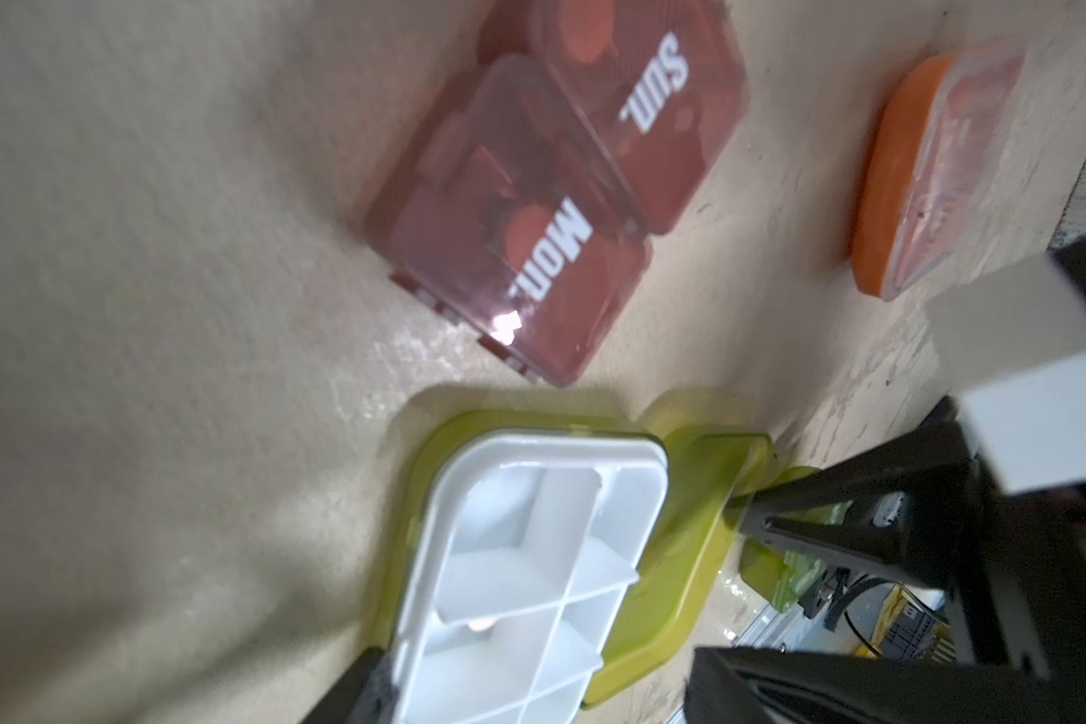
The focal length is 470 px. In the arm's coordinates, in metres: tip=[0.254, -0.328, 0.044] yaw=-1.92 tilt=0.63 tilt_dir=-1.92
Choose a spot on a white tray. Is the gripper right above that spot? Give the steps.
White tray: pixel (540, 506)
Where the gripper would land: (478, 583)
Offset right in the picture ≈ 0.014 m
Offset up in the picture ≈ 0.020 m
Picture right, in the arm's axes = (cos(yaw), sin(yaw)) = (cos(-1.92), sin(-1.92)) = (-0.342, -0.940)
Picture up, in the arm's axes = (-sin(yaw), cos(yaw)) = (0.940, -0.342)
Move = offset right × picture right + offset up × picture up = 0.014 × (-0.342, -0.940) + 0.020 × (0.940, -0.342) = (0.014, -0.020) m
Goal = tip + move = (0.254, -0.328) + (0.014, -0.020) = (0.268, -0.348) m
Length of the move = √(0.014² + (-0.020)²) = 0.024 m
Lined up (within 0.02 m)? 0.024 ≥ 0.02, so no
